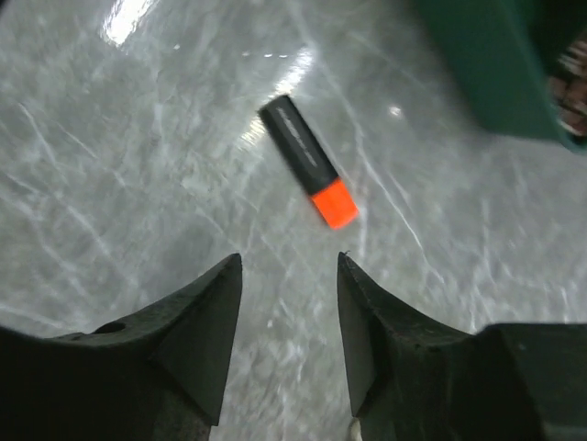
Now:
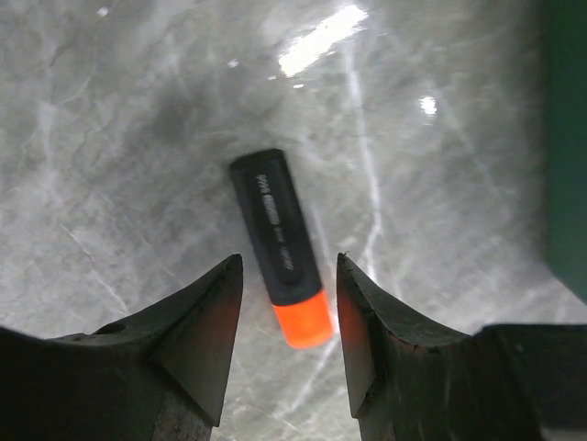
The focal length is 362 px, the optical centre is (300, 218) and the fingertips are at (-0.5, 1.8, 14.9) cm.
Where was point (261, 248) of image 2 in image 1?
[293, 158]
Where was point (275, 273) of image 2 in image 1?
[307, 171]
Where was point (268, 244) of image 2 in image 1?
[296, 152]
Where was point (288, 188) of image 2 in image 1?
[297, 115]
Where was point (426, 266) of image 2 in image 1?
[403, 152]
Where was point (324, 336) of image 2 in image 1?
[353, 214]
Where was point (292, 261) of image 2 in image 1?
[314, 160]
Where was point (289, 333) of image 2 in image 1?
[330, 217]
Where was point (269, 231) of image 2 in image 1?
[294, 142]
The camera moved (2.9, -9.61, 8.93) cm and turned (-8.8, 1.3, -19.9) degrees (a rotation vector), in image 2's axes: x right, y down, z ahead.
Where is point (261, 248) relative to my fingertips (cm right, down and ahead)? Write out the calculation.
Same point in image 1: (293, 158)
Lens distortion: small
With the camera's turn undone = (293, 158) rotated by (8.8, -1.3, 19.9) degrees = (316, 100)
Parallax in y = 100 - 248 = -148 px
Pixels from centre = 100 - 218 = -118 px
Depth = (focal length * move down - pixels from centre * move ahead) / parallax = (362 * (-9.61) - (-118) * 8.93) / (-148) = (-3478.82 - (-1053.74)) / (-148) = -2425.08 / (-148) = 16.4 cm
Right of the camera = (x - centre x) * depth / focal length = (261 - 300) * 16.4 / 362 = -1.8 cm
Down from the camera = (y - centre y) * depth / focal length = (248 - 218) * 16.4 / 362 = 1.4 cm
From the fingertips = (right, down, depth) - fingertips = (-1.8, 1.4, 16.4) - (-0.5, 1.8, 14.9) = (-1.3, -0.4, 1.5) cm
Between the fingers? maybe
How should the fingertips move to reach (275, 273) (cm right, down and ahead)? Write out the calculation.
Same point in image 1: (307, 171)
Lens distortion: small
With the camera's turn undone = (307, 171) rotated by (8.8, -1.3, 19.9) degrees = (325, 118)
Parallax in y = 118 - 273 = -155 px
Pixels from centre = 118 - 218 = -100 px
Depth = (focal length * move down - pixels from centre * move ahead) / parallax = (362 * (-9.61) - (-100) * 8.93) / (-155) = (-3478.82 - (-893)) / (-155) = -2585.82 / (-155) = 16.7 cm
Right of the camera = (x - centre x) * depth / focal length = (275 - 300) * 16.7 / 362 = -1.2 cm
Down from the camera = (y - centre y) * depth / focal length = (273 - 218) * 16.7 / 362 = 2.5 cm
From the fingertips = (right, down, depth) - fingertips = (-1.2, 2.5, 16.7) - (-0.5, 1.8, 14.9) = (-0.7, 0.7, 1.8) cm
Between the fingers? maybe
